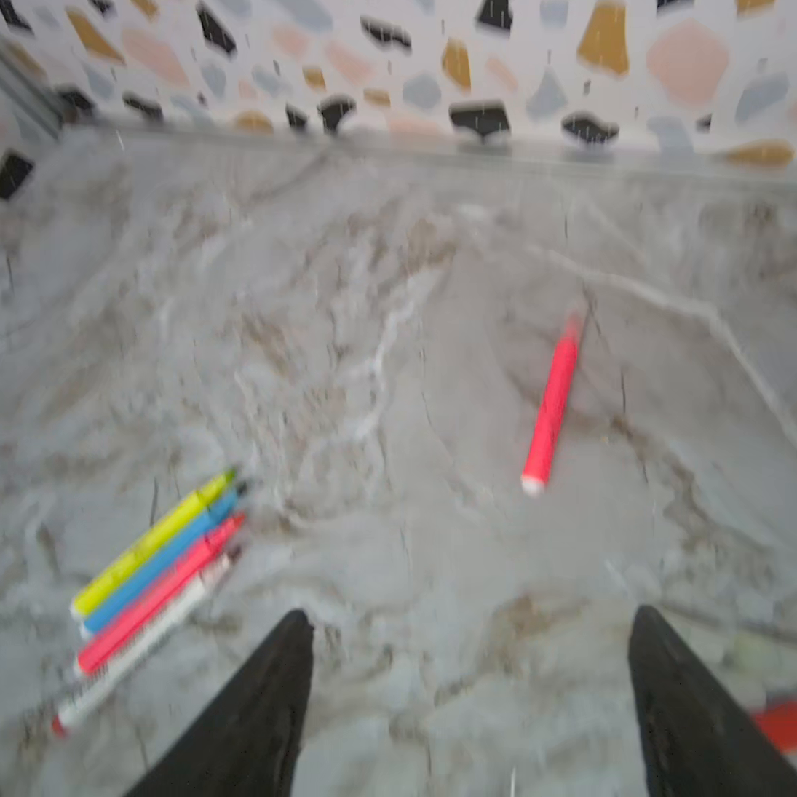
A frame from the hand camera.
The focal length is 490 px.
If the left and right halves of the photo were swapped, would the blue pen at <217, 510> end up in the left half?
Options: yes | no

no

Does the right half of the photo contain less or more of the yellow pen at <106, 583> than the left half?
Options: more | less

less

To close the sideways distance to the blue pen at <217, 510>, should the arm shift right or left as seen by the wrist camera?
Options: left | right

left

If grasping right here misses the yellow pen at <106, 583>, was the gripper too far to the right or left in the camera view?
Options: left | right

right

